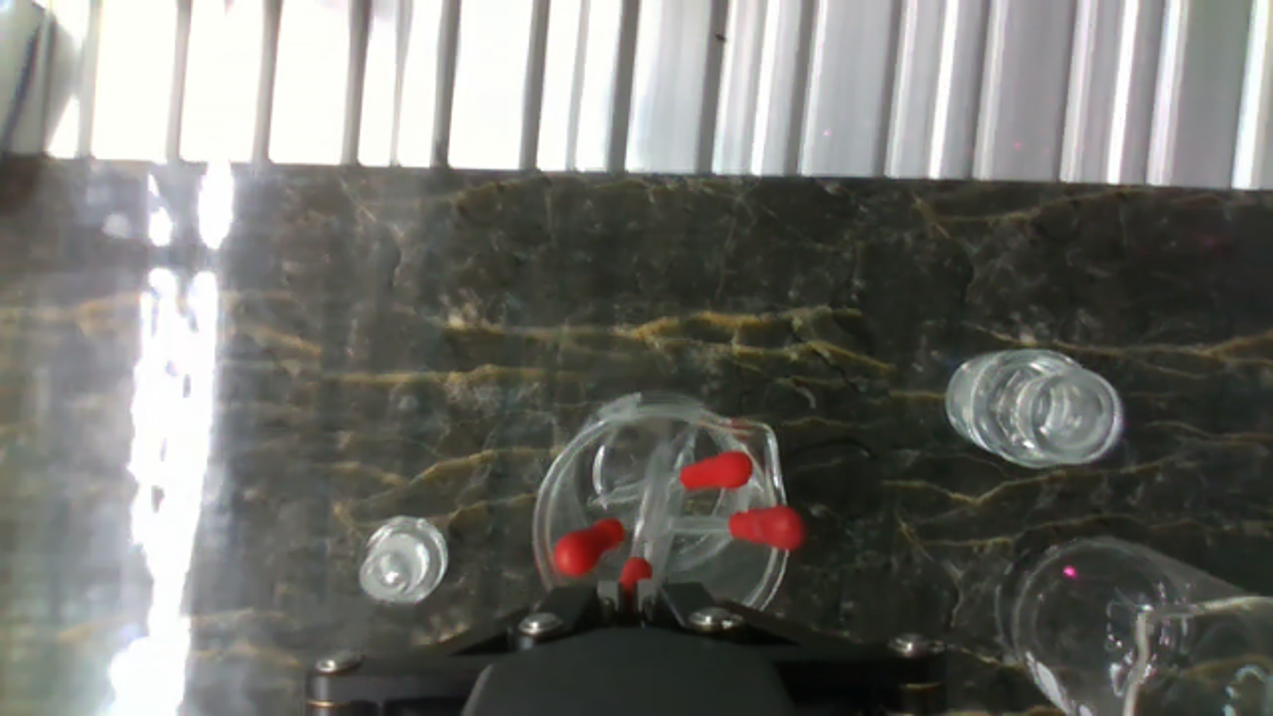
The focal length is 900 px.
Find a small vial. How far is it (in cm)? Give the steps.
Position in the image: (404, 565)
Endpoints: (403, 518), (403, 603)
Span in the image = 603 - 518 = 85 px
Physical span ≈ 3.7 cm
Distance = focal length · physical span / span in the image = 900 · 3.7 / 85 = 39.2 cm
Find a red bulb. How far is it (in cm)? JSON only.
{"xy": [581, 547], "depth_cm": 29.6}
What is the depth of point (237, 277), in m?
0.40
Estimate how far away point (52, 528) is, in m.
0.41
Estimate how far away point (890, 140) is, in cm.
40.1
